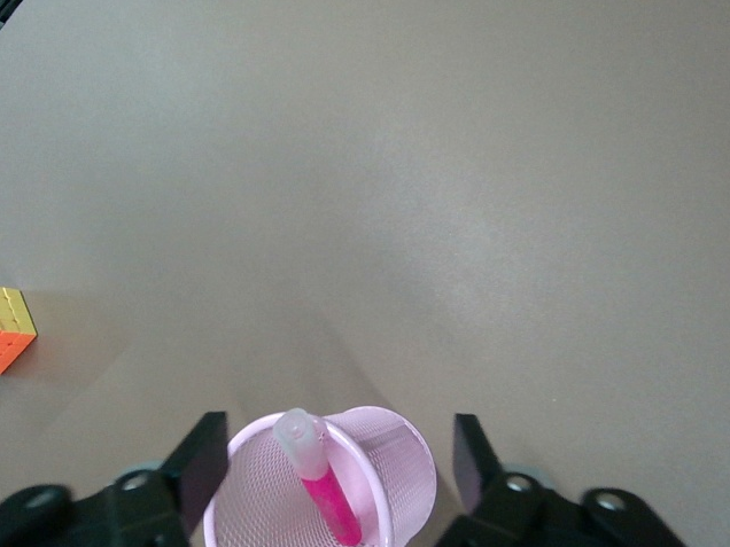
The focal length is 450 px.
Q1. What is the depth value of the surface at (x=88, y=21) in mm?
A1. The camera is 481 millimeters from the surface at (x=88, y=21).

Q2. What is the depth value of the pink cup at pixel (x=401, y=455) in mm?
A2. The camera is 221 millimeters from the pink cup at pixel (x=401, y=455).

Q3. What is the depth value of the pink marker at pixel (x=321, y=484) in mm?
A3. The camera is 202 millimeters from the pink marker at pixel (x=321, y=484).

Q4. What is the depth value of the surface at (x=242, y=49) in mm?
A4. The camera is 384 millimeters from the surface at (x=242, y=49).

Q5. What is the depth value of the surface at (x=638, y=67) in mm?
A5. The camera is 258 millimeters from the surface at (x=638, y=67).

